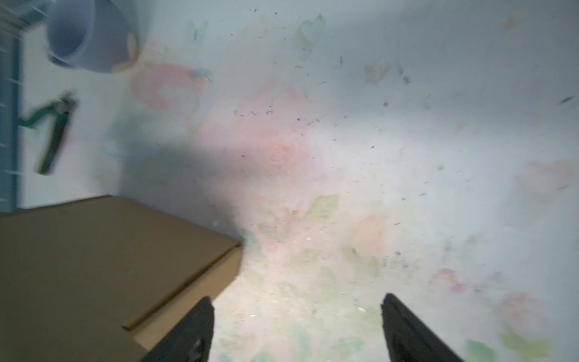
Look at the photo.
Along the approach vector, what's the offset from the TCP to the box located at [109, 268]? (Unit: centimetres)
Approximately 9cm.
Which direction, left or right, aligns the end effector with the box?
Left.
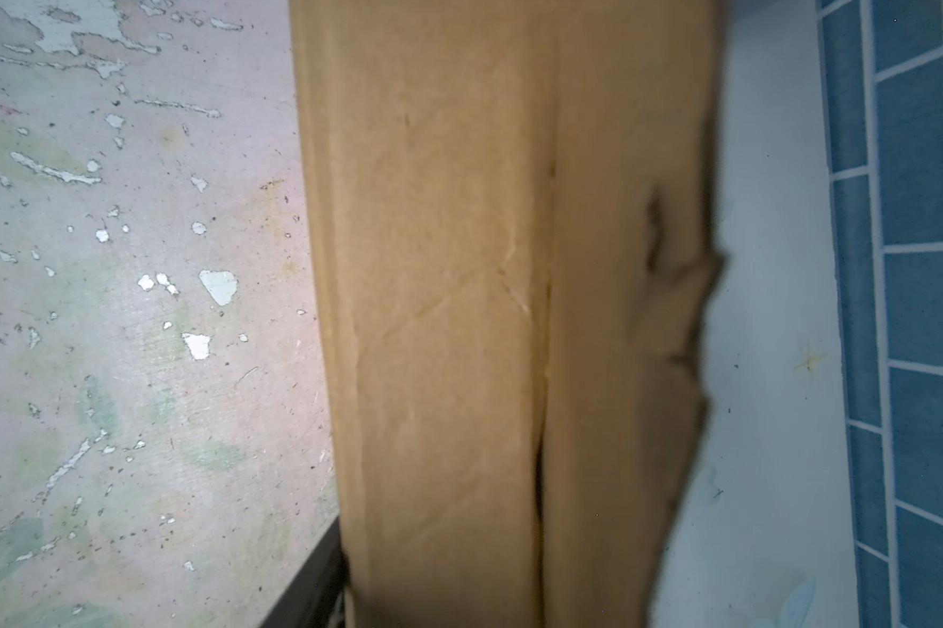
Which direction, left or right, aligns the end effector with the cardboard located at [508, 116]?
Right.
